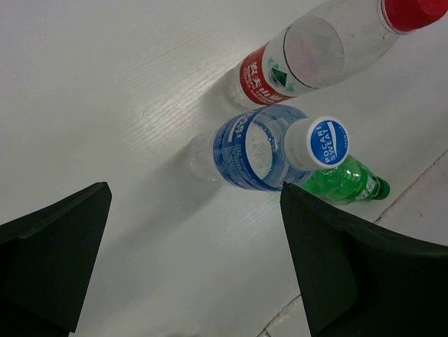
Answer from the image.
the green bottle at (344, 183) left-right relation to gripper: Right
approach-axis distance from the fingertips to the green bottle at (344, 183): 113 mm
